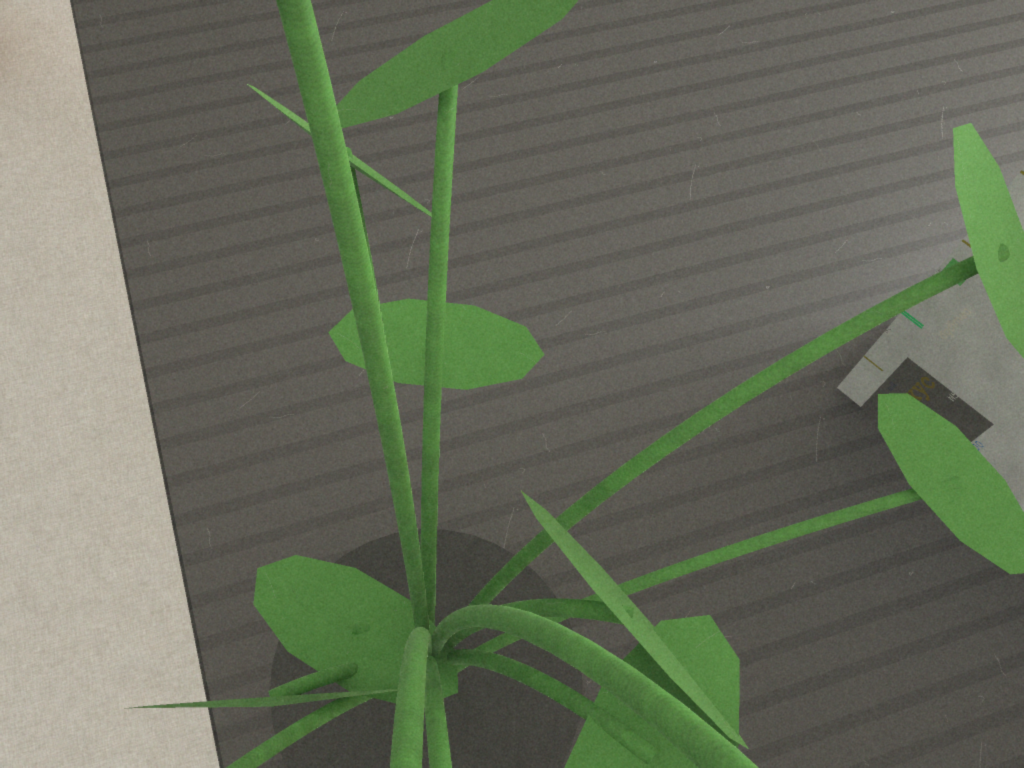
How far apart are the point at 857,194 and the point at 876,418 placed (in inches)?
5.53

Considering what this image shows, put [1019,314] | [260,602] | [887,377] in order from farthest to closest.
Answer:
[887,377], [260,602], [1019,314]

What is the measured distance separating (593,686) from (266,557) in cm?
15.8

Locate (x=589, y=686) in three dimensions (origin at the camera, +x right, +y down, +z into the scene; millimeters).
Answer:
(34, 133, 437)

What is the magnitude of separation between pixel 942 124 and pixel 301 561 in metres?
0.484

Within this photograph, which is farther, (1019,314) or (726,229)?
(726,229)

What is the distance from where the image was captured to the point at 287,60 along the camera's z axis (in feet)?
1.897

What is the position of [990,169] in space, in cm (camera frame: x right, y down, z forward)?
(10.2, -4.6, 21.2)

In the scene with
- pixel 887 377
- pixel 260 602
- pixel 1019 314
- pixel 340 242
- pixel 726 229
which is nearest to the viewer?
pixel 340 242

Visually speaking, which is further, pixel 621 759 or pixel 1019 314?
pixel 1019 314

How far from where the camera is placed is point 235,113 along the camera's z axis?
0.559 metres

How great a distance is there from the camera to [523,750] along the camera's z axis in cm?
33.3

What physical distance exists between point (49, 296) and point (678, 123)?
1.000 meters

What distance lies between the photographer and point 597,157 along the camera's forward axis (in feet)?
1.846

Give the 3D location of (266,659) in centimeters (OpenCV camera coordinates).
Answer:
(-10.7, 12.0, 43.3)

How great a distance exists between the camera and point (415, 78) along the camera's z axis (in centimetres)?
21.5

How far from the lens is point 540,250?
1.749ft

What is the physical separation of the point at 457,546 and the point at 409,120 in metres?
0.295

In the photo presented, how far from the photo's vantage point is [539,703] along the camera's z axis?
1.114 ft

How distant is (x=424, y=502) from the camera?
0.775 feet

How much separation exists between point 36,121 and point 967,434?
1359mm

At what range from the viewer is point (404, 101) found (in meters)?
0.211
